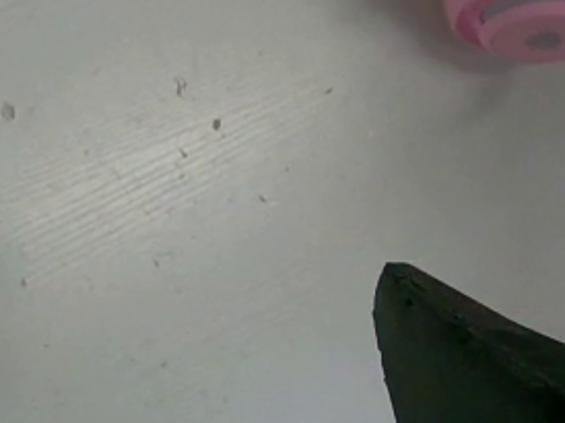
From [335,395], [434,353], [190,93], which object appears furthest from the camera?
[335,395]

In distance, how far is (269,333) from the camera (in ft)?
1.43

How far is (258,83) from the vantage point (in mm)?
437

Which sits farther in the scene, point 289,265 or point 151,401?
point 289,265

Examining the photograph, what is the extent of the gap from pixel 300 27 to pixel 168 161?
10.8cm

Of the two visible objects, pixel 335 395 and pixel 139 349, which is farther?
pixel 335 395

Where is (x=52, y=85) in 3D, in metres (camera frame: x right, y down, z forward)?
(-0.114, -0.062, 0.387)

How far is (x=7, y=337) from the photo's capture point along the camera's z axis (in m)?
0.37

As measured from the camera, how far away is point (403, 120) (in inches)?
18.77

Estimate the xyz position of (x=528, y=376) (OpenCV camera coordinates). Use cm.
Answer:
(2.7, 1.8, 9.5)

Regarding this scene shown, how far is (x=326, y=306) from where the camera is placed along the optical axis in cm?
45.1

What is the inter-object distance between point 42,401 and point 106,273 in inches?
2.73

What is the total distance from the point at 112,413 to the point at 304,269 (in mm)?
128

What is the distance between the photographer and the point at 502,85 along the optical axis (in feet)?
1.67

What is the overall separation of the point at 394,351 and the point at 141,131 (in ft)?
0.94

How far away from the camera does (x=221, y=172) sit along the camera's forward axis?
0.43 metres

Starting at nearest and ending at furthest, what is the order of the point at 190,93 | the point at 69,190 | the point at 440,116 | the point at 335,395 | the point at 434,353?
the point at 434,353 → the point at 69,190 → the point at 190,93 → the point at 335,395 → the point at 440,116

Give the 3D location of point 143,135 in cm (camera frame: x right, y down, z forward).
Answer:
(-7.2, -3.9, 40.7)

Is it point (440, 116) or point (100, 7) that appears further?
point (440, 116)

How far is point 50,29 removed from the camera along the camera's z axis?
15.25 inches

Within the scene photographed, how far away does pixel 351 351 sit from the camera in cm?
45.7

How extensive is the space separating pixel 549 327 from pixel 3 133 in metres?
0.34

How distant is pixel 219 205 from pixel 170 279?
0.155ft
